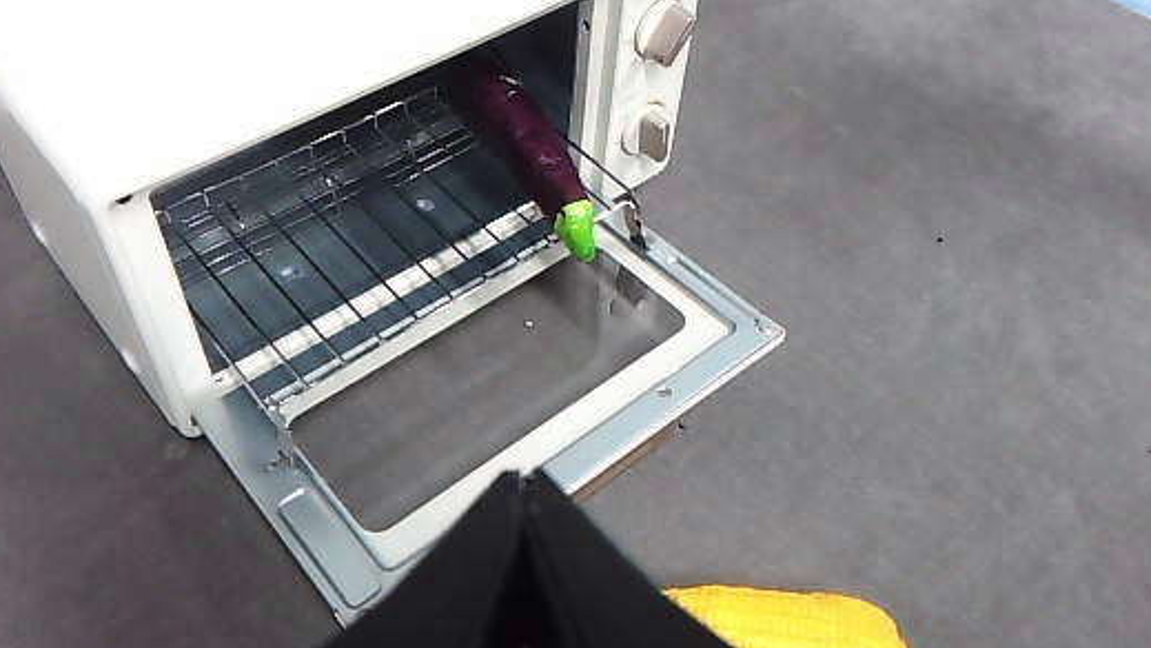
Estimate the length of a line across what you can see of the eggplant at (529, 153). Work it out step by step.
Real span ≈ 3.4 cm
Edge pixels: (510, 169), (556, 132)
Span in the image = √((556 - 510)² + (169 - 132)²) = 59 px
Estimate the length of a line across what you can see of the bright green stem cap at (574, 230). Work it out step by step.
Real span ≈ 3.1 cm
Edge pixels: (573, 203), (576, 258)
Span in the image = √((576 - 573)² + (258 - 203)²) = 55 px
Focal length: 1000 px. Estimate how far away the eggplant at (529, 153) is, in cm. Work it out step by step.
Depth = focal length × real span / span in the image = 1000 × 3.4 / 59 = 57.6 cm
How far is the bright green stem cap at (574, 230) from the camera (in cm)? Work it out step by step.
Depth = focal length × real span / span in the image = 1000 × 3.1 / 55 = 56.4 cm
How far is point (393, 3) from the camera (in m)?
0.499
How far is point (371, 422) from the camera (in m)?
0.581
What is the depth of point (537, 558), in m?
0.106
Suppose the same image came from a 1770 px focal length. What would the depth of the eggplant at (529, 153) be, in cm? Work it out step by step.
Depth = focal length × real span / span in the image = 1770 × 3.4 / 59 = 102.0 cm
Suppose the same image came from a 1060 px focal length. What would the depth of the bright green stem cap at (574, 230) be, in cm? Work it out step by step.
Depth = focal length × real span / span in the image = 1060 × 3.1 / 55 = 59.7 cm
